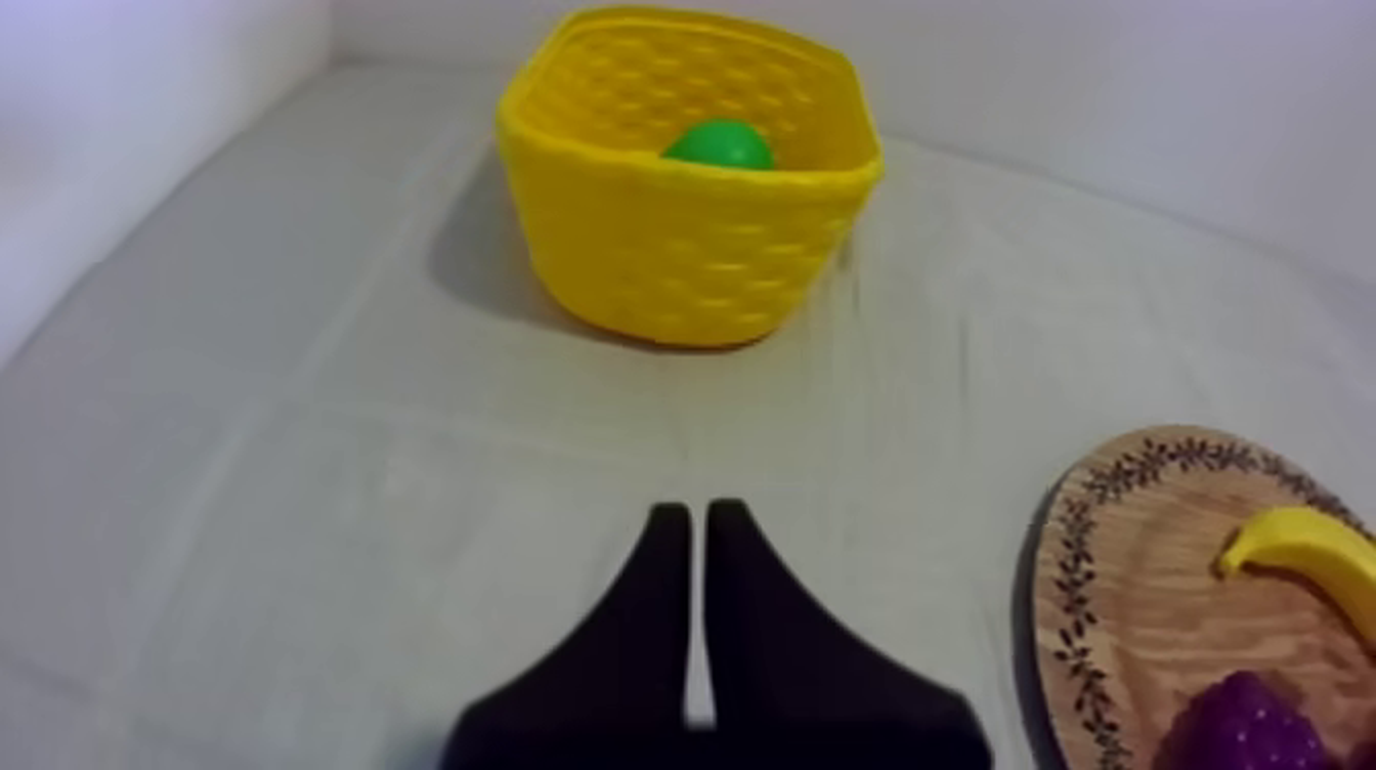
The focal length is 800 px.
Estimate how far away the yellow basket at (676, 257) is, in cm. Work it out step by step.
True span: about 17.9 cm
Edges: (498, 141), (859, 213)
Span in pixels = sqrt((859 - 498)^2 + (213 - 141)^2) = 368 px
Distance from the camera = focal length * true span / span in pixels = 800 * 17.9 / 368 = 38.9 cm
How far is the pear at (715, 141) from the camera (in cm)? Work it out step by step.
True span: about 5.8 cm
Edges: (677, 138), (769, 147)
Span in pixels = sqrt((769 - 677)^2 + (147 - 138)^2) = 92 px
Distance from the camera = focal length * true span / span in pixels = 800 * 5.8 / 92 = 50.4 cm
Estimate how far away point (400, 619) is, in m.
0.300
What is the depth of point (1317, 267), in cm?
64.3
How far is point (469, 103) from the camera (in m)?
0.643
